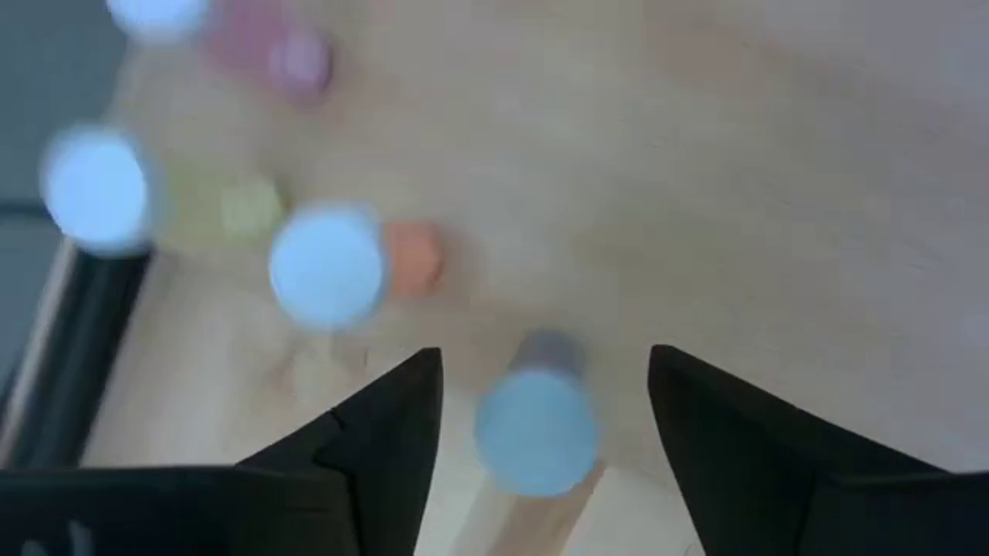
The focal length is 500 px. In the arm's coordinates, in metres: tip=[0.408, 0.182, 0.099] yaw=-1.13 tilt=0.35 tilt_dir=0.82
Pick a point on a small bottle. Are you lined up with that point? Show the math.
Small bottle: at (533, 427)
Going straight down, the gripper lands at: (545, 370)
Offset right in the image ≈ -0.002 m
Offset up in the image ≈ -0.011 m
Image right, in the arm's axes = (cos(yaw), sin(yaw)) = (cos(-1.13), sin(-1.13)) = (0.427, -0.904)
Image up, in the arm's axes = (-sin(yaw), cos(yaw)) = (0.904, 0.427)
Move = offset right · image right + offset up · image up = -0.002 · (0.427, -0.904) + (-0.011) · (0.904, 0.427) = (-0.011, -0.003) m
Goal = tip + move = (0.408, 0.182) + (-0.011, -0.003) = (0.397, 0.179) m
Distance to move = √((-0.011)² + (-0.003)²) = 0.011 m
Lined up (within 0.02 m)? 0.011 < 0.02, so yes
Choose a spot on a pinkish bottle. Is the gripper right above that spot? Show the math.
Pinkish bottle: at (258, 40)
Going straight down, the gripper lands at: (545, 370)
Offset right in the image ≈ -0.077 m
Offset up in the image ≈ 0.083 m
Image right, in the arm's axes = (cos(yaw), sin(yaw)) = (cos(-1.13), sin(-1.13)) = (0.427, -0.904)
Image up, in the arm's axes = (-sin(yaw), cos(yaw)) = (0.904, 0.427)
Move = offset right · image right + offset up · image up = -0.077 · (0.427, -0.904) + 0.083 · (0.904, 0.427) = (0.042, 0.105) m
Goal = tip + move = (0.408, 0.182) + (0.042, 0.105) = (0.450, 0.287) m
Distance to move = √(0.042² + 0.105²) = 0.113 m
Lined up (within 0.02 m)? 0.113 ≥ 0.02, so no
